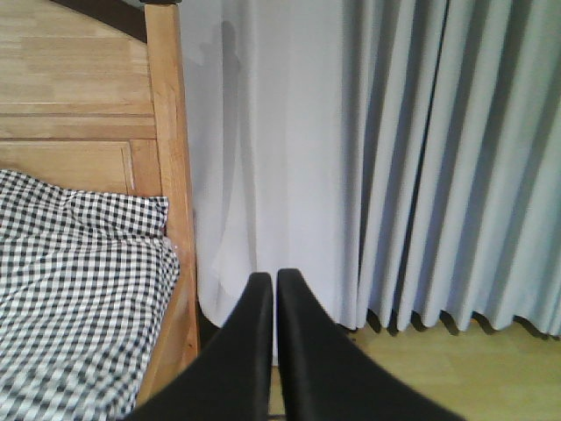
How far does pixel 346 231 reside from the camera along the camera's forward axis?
1318 millimetres

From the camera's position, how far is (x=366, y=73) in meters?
1.139

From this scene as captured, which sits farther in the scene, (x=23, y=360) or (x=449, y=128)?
(x=449, y=128)

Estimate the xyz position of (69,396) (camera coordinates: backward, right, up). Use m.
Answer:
(-0.557, -0.257, -0.262)

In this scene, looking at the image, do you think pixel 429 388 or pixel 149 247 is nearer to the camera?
pixel 149 247

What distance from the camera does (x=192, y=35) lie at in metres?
1.058

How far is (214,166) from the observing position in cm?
116.4

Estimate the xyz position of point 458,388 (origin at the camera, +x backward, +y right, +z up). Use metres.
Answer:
(-1.275, 0.544, -0.576)

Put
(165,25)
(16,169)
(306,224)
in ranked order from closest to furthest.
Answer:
(165,25) → (16,169) → (306,224)

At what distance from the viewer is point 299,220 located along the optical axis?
1182 mm

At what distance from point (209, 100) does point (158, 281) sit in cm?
49.0

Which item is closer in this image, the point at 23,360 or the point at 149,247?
the point at 23,360

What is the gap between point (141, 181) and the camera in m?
1.054

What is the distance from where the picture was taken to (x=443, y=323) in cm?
153.4

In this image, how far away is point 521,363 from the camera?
4.496 ft

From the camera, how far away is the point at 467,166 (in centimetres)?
127.0

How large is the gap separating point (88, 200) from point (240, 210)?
37.7 cm

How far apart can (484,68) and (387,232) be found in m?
0.538

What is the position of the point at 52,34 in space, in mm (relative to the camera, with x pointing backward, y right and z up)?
(-931, -466, 332)

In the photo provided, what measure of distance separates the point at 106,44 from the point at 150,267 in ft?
1.594

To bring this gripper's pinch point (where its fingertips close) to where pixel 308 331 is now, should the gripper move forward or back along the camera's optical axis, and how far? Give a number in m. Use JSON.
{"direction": "back", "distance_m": 0.036}

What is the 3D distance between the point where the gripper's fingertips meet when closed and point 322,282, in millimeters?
1132

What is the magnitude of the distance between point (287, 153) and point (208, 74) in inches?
11.20

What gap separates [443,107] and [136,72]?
0.798 meters

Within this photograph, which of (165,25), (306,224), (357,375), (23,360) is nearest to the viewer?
(357,375)

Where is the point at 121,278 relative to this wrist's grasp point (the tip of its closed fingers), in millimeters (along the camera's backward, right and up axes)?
(-732, -293, -141)

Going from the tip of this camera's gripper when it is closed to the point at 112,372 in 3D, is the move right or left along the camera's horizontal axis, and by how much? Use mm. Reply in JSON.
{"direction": "left", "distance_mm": 234}
